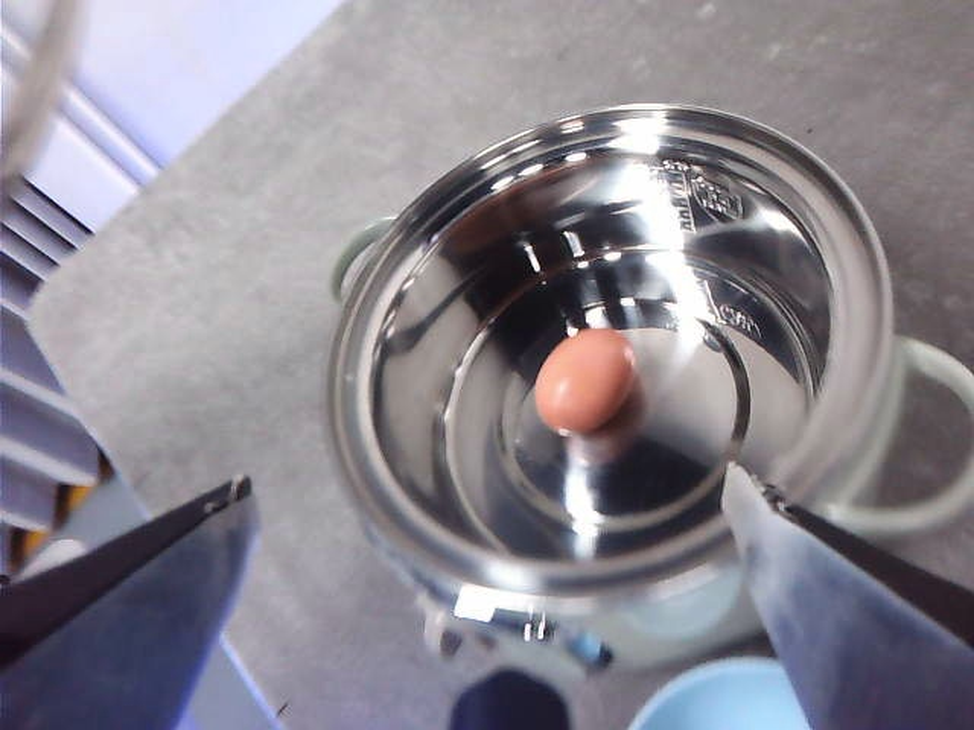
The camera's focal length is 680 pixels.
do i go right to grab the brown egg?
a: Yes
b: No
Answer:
a
